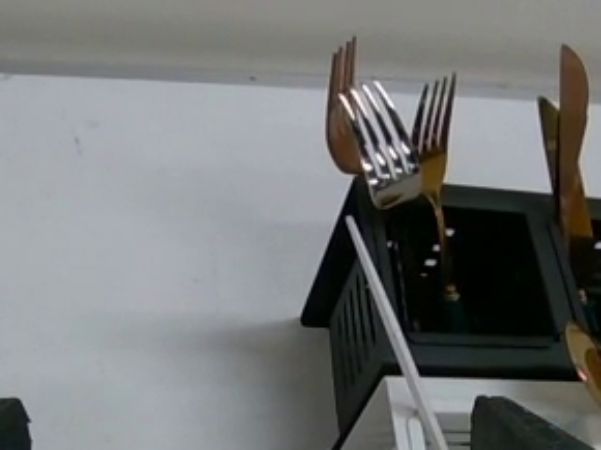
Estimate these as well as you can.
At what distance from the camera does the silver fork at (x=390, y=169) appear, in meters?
0.37

